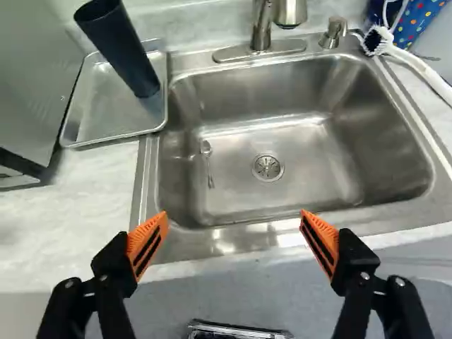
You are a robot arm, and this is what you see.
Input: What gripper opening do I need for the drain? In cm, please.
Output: 9.5
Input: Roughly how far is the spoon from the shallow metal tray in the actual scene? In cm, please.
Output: 32.4
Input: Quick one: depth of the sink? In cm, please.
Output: 51.2
